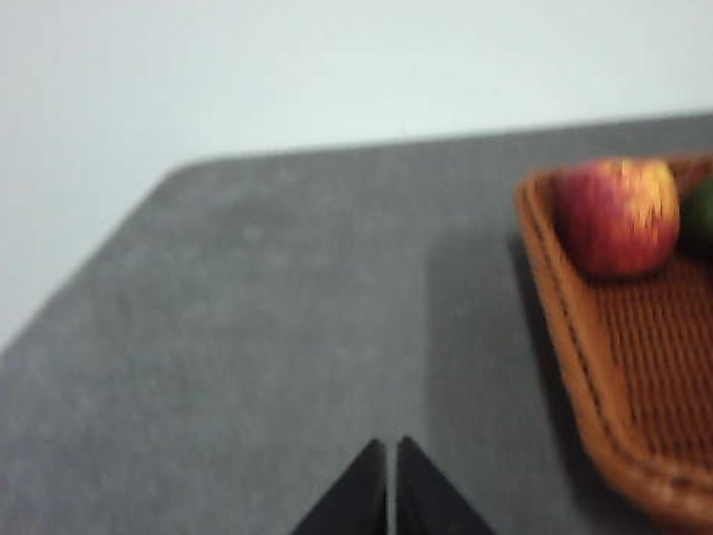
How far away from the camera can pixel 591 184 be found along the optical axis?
381mm

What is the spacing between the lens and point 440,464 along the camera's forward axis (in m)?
0.304

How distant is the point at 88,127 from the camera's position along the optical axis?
74.4 cm

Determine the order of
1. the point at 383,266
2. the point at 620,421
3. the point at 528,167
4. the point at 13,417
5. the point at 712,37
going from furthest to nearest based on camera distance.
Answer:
the point at 712,37 → the point at 528,167 → the point at 383,266 → the point at 13,417 → the point at 620,421

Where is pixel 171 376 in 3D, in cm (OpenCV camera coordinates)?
(-10.9, 6.4, 39.5)

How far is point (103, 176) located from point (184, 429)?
19.52 inches

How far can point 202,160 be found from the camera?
763mm

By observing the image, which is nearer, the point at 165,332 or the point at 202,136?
the point at 165,332

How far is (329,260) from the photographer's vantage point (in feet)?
1.642

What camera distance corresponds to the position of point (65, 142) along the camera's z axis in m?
0.753

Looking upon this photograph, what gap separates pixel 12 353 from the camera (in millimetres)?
444

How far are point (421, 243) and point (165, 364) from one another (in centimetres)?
20.8

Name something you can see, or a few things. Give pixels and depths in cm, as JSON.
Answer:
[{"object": "wicker basket", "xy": [601, 370], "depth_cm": 25.4}, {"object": "red-yellow apple", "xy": [620, 217], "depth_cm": 36.7}]

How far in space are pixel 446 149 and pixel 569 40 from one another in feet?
0.533

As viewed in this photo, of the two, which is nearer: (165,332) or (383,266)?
(165,332)

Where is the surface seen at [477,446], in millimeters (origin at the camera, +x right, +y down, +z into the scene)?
(57, 85, 310)

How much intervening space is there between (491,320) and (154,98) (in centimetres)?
48.6

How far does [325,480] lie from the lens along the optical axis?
305 millimetres
